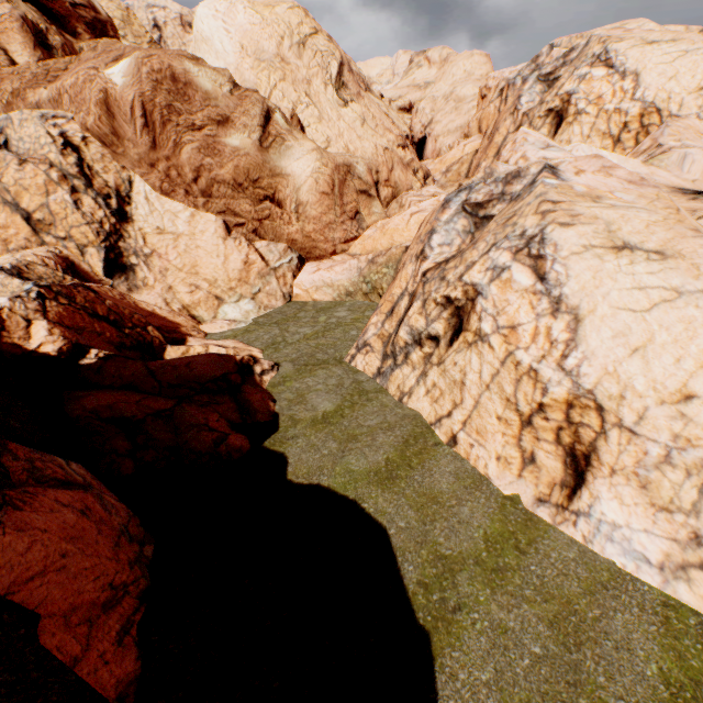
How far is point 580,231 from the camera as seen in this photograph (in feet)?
27.2

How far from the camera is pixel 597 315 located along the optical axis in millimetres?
7520

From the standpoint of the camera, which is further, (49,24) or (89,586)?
(49,24)

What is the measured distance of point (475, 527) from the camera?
7.75 meters

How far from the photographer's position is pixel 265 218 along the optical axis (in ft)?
75.1

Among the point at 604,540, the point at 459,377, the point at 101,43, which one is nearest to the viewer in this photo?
the point at 604,540

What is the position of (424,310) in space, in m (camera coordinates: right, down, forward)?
(2.31, -1.30, 11.10)

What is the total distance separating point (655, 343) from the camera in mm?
7195

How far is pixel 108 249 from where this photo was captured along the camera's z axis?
1923 centimetres

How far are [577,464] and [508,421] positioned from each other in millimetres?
1656

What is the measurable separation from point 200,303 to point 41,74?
1886 cm

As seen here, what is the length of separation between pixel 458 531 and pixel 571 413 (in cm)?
358

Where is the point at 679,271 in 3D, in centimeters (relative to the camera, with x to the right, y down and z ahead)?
(692, -168, 742)

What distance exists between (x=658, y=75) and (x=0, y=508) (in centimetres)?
3545

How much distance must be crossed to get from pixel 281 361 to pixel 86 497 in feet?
30.6

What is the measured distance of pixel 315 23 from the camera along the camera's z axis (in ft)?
89.0

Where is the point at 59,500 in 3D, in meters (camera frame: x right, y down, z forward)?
(-4.87, 2.49, 5.88)

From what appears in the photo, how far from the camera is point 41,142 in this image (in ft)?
59.7

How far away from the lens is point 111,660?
467cm

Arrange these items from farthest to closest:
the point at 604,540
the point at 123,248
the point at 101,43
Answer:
the point at 101,43 → the point at 123,248 → the point at 604,540

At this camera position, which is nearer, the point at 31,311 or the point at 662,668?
the point at 662,668

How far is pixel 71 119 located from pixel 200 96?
7.04 metres

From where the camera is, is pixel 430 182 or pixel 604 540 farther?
pixel 430 182
